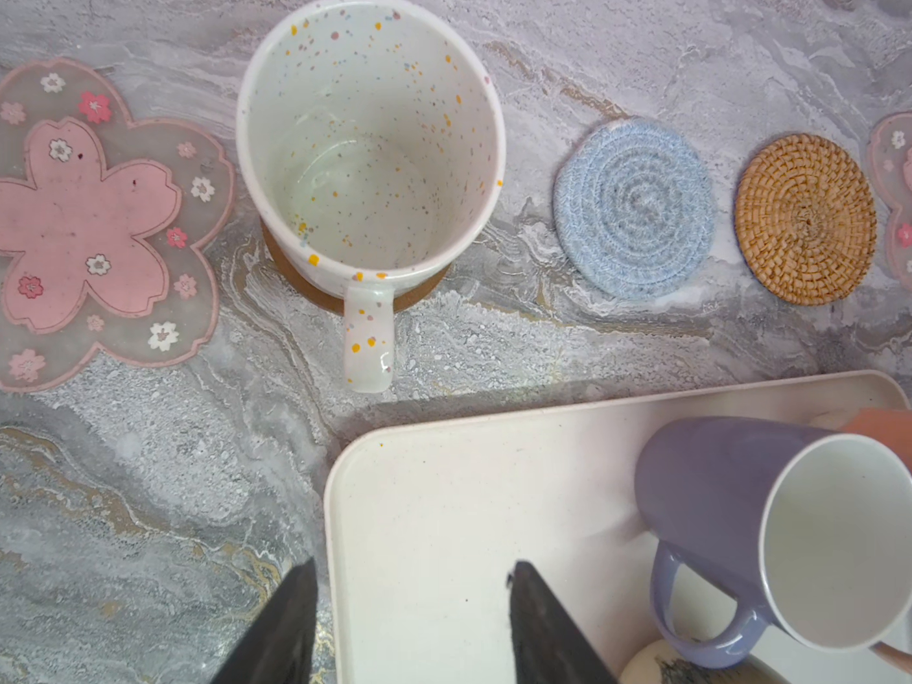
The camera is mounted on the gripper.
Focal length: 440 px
Vertical offset of the wooden coaster seen at x=805, y=212 w.r.t. gripper axis, end-effector frame. Reply in plain English.
Answer:
Roughly 2.6 centimetres up.
How far laterally do the gripper fingers have to travel to be aligned with the wooden coaster seen at x=805, y=212? Reply in plain English.
Answer:
It's 26.4 centimetres right.
Determine the left-right offset of the pink flower coaster seen at x=66, y=215 from the fingertips. Reply in plain English.
Answer:
I'd say 17.2 centimetres left.
Measure how far the white mug seen at x=369, y=107 is from the gripper's fingertips. Reply in plain English.
Answer:
Around 18.6 centimetres to the white mug seen at x=369, y=107.
How far forward along the gripper's axis does the wooden coaster seen at x=805, y=212 sit relative to the gripper's fingertips? Reply in plain English.
Answer:
The wooden coaster seen at x=805, y=212 is 22.9 centimetres ahead.
would 30 centimetres of forward travel leave the gripper short of the pink flower coaster seen at x=66, y=215
Write 1 for yes and 0 for no.
Answer:
0
